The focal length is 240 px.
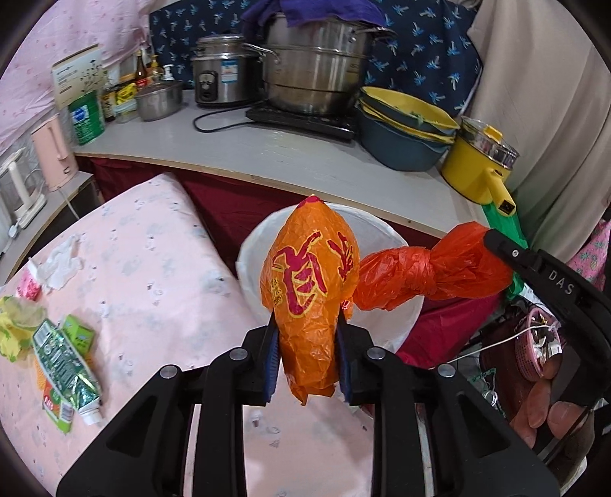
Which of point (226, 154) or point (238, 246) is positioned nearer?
point (226, 154)

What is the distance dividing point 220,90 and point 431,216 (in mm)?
671

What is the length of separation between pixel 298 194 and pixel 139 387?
0.376 meters

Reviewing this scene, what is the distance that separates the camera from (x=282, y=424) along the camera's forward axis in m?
0.182

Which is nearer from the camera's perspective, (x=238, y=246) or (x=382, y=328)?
(x=382, y=328)

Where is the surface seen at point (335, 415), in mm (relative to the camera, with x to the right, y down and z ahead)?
(30, 170, 194)

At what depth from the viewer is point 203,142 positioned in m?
0.464

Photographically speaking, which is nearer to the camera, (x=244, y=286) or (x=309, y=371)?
(x=309, y=371)

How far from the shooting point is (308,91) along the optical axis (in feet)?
1.484

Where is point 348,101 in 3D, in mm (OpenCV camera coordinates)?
(106, -370, 506)

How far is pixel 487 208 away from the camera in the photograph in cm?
51.7

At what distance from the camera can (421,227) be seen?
361 millimetres

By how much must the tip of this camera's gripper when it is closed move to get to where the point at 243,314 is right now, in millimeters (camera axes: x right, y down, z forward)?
(-71, 41, 123)

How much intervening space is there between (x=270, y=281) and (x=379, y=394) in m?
0.073

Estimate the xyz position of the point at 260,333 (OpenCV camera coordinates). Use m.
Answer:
(-0.019, 0.036, 0.093)

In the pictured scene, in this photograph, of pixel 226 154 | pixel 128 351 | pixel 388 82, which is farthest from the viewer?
pixel 388 82

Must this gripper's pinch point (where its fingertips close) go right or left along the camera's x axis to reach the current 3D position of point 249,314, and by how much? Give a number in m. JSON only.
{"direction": "left", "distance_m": 0.064}

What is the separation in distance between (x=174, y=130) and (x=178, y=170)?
180 millimetres

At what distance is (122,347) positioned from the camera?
0.663ft

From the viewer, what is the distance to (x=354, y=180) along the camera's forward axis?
41.1cm

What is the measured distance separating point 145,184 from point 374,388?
1.723 ft

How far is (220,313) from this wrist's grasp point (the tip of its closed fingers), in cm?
16.2

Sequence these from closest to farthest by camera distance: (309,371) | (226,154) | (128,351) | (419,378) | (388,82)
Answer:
(419,378), (309,371), (128,351), (226,154), (388,82)

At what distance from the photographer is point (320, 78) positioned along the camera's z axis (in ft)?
1.390

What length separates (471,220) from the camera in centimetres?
39.3

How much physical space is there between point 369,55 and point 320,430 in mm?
706

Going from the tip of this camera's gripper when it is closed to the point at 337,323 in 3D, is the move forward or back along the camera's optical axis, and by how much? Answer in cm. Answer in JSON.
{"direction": "back", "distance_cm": 3.0}
